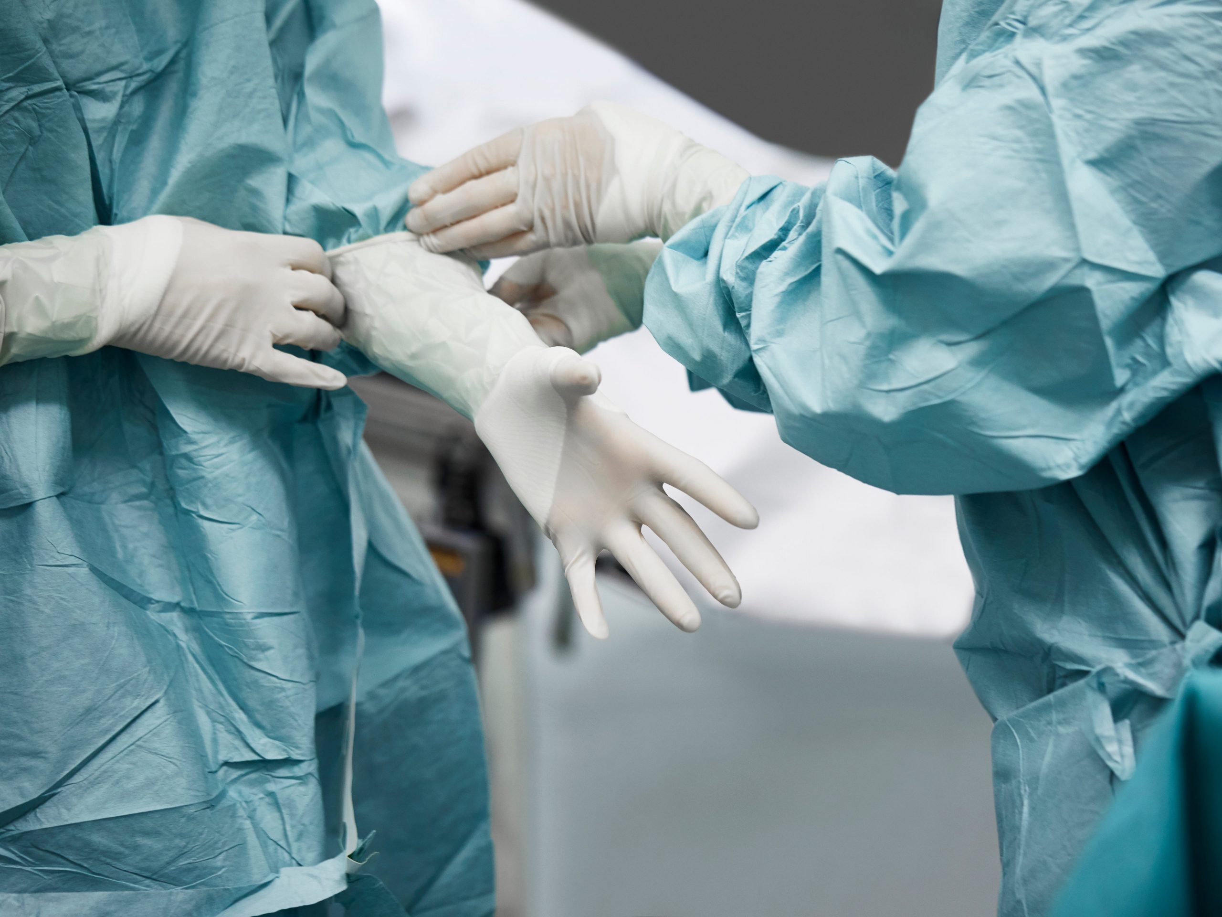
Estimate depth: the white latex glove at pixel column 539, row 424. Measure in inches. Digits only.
29.7
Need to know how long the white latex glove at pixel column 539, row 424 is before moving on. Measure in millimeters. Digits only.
270
